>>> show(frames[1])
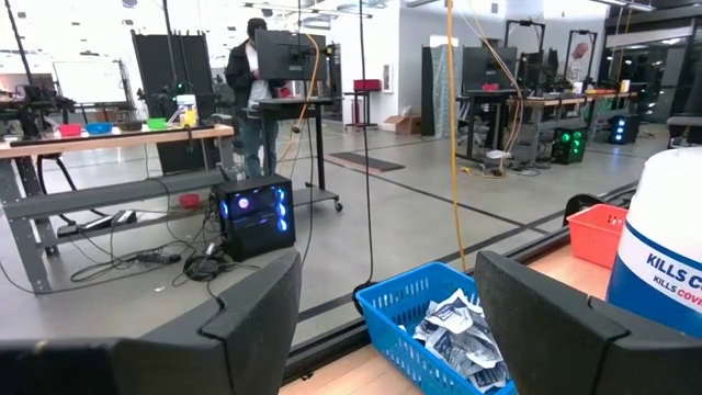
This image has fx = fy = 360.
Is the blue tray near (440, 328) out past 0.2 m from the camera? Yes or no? yes
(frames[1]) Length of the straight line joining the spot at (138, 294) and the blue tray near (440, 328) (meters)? 1.71
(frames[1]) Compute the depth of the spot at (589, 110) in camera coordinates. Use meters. 3.62
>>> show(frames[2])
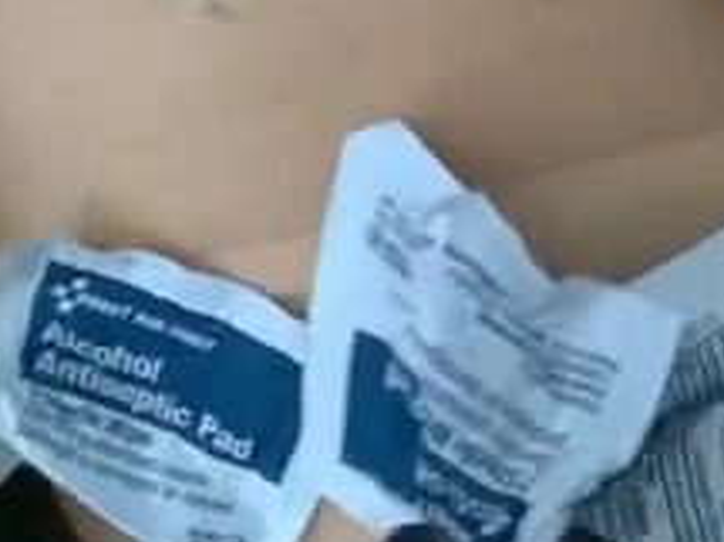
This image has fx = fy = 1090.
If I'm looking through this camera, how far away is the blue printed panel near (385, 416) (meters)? 0.12
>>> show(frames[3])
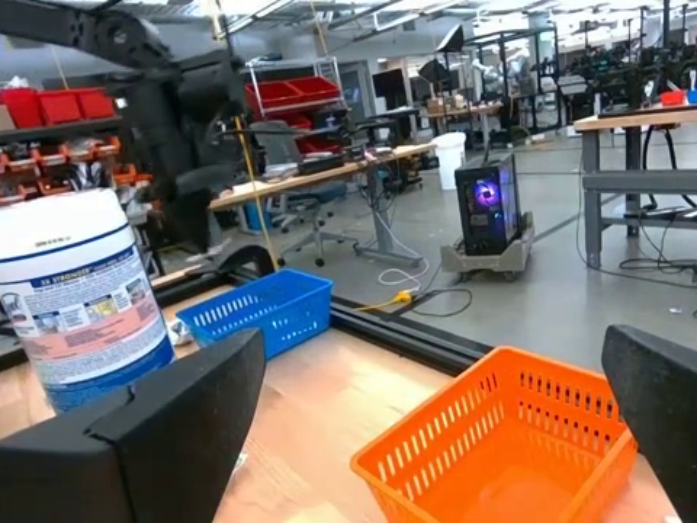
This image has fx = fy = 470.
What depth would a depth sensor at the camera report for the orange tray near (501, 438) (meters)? 0.33
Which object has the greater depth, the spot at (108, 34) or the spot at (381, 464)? spot at (108, 34)
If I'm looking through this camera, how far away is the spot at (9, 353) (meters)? 0.64
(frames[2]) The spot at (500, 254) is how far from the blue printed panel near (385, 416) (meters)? 0.02
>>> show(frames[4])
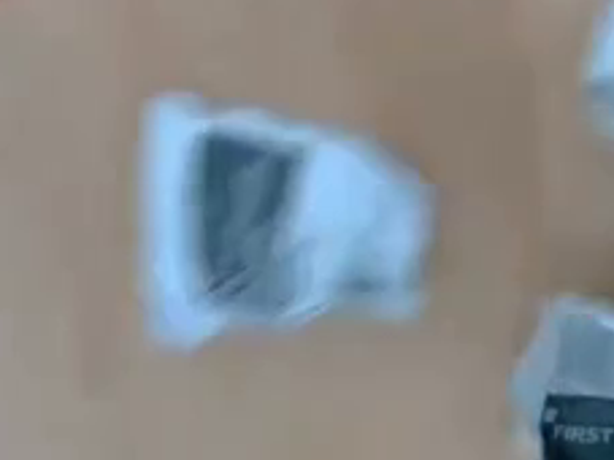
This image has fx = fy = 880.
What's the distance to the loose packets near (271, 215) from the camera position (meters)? 0.18
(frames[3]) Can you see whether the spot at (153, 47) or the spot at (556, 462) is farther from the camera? spot at (153, 47)
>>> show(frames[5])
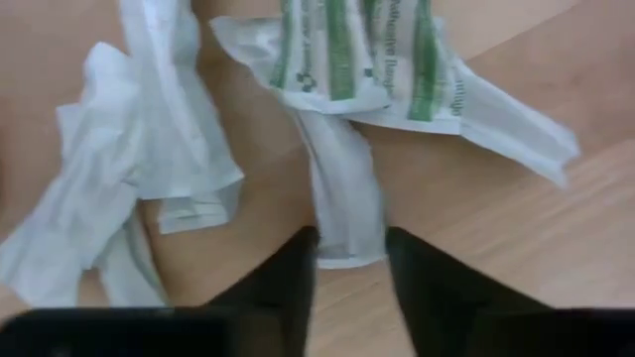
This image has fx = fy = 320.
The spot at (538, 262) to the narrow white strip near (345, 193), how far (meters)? 0.07
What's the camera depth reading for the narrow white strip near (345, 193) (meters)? 0.09
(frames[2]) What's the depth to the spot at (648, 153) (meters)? 0.11
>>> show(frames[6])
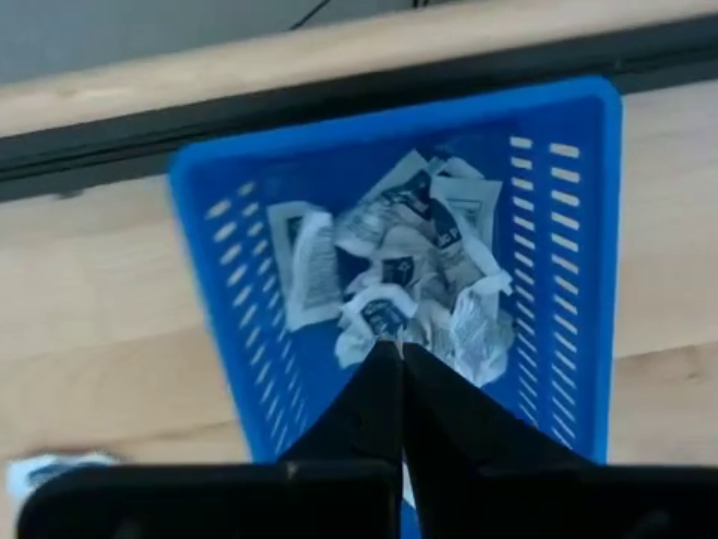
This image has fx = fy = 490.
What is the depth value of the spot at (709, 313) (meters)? 0.21
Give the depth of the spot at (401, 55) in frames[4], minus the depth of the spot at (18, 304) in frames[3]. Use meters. -0.15
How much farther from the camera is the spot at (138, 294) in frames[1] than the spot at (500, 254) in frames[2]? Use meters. 1.50
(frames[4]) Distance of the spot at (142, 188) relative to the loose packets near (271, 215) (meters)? 0.03
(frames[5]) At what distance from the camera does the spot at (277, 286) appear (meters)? 0.07
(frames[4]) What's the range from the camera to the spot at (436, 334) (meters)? 0.18
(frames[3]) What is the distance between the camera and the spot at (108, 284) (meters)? 0.33
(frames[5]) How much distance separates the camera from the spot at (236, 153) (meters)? 0.10
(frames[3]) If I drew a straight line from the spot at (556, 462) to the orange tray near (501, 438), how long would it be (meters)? 0.04
